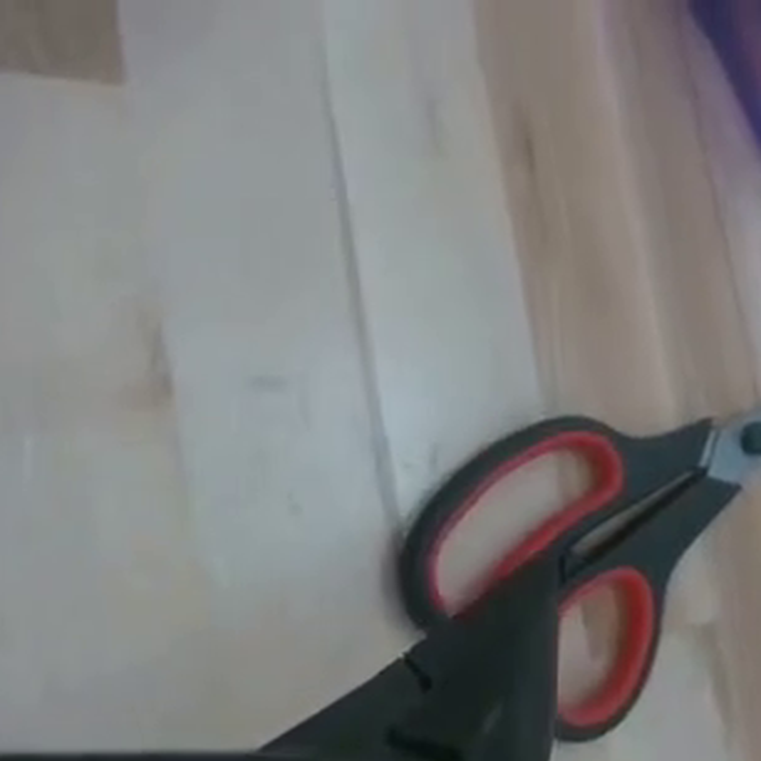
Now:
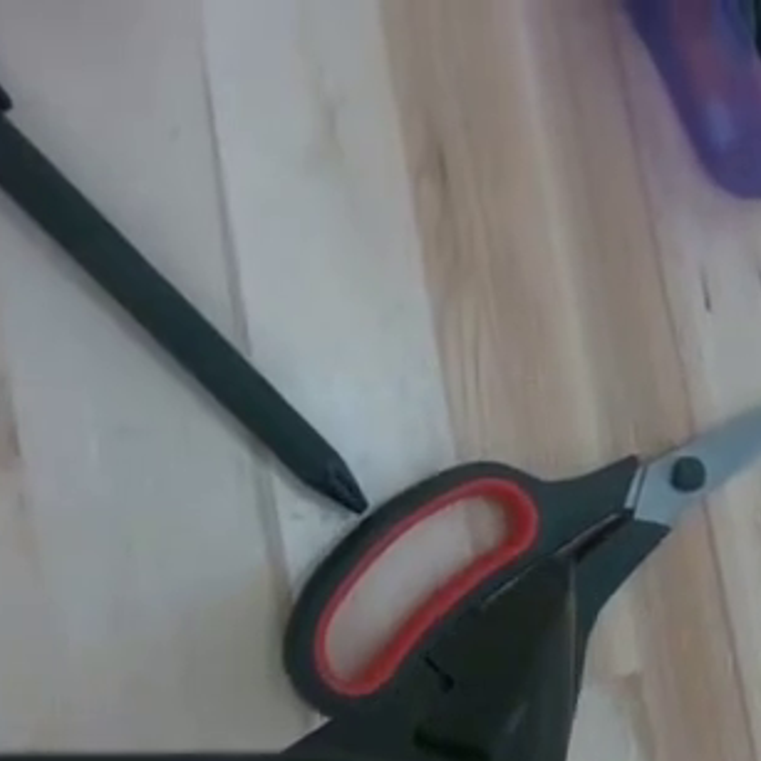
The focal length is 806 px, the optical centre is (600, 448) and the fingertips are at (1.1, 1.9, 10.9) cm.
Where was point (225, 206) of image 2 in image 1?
[341, 187]
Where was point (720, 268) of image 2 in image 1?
out of view
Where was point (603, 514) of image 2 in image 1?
[679, 471]
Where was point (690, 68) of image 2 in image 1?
[751, 60]
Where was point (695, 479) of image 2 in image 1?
out of view
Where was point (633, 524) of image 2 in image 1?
[706, 482]
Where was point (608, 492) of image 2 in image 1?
[684, 451]
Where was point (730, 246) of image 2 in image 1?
out of view
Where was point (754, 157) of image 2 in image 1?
out of view
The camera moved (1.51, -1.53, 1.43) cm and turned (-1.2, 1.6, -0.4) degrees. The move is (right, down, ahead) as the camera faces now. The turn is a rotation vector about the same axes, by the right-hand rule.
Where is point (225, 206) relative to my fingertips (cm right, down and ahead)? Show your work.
Match in image 1: (341, 187)
Lens distortion: small
Without the rotation = (341, 187) rotated by (1.2, -1.6, 0.4) degrees = (316, 164)
Disparity in x = 316 − 225 = 91 px
Pixels from centre = 316 − 600 = -284 px
Depth = (focal length × move right − pixels from centre × move ahead) ÷ disparity = (806 × 1.51 − (-284) × 1.43) ÷ 91 = (1217.06 − (-406.12)) ÷ 91 = 1623.18 ÷ 91 = 17.8 cm
Right of the camera = (x − centre x) × depth ÷ focal length = (225 − 600) × 17.8 ÷ 806 = -8.3 cm
Down from the camera = (y − centre y) × depth ÷ focal length = (206 − 448) × 17.8 ÷ 806 = -5.3 cm
From the fingertips = (right, down, depth) − fingertips = (-8.3, -5.3, 17.8) − (1.1, 1.9, 10.9) = (-9.4, -7.2, 6.9) cm
If I closed now, would that point be between the fingertips? no
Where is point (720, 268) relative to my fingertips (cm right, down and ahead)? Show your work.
Match in image 1: out of view, so can't triangulate
Depth by eye ≈ 25.8 cm
Right of the camera = (x − centre x) × depth ÷ focal length = (720 − 600) × 25.8 ÷ 806 = 3.8 cm
Down from the camera = (y − centre y) × depth ÷ focal length = (268 − 448) × 25.8 ÷ 806 = -5.8 cm
From the fingertips = (right, down, depth) − fingertips = (3.8, -5.8, 25.8) − (1.1, 1.9, 10.9) = (2.7, -7.7, 14.9) cm
If I closed now, would that point be between the fingertips? no
